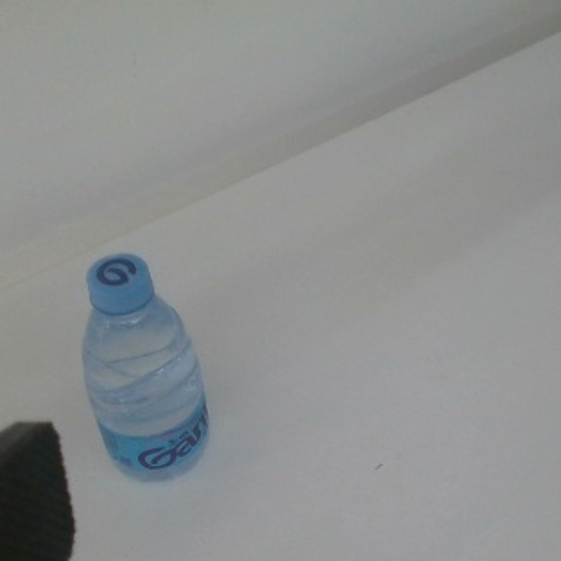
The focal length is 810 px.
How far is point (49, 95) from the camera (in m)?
0.611
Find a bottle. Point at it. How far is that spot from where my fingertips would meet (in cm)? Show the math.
Where the fingertips would meet: pixel (385, 466), depth ≈ 11.9 cm
Bottle: pixel (142, 364), depth ≈ 44.2 cm
Ahead = object depth − fingertip depth = 44.2 − 11.9 = 32.3 cm
Right of the fingertips ≈ -12.2 cm
Down from the fingertips ≈ 2.2 cm
Straight-line distance = √(ahead² + right² + down²) = √(32.3² + (-12.2)² + 2.2²) = 34.6 cm
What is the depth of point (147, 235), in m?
0.667
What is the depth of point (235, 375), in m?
0.572
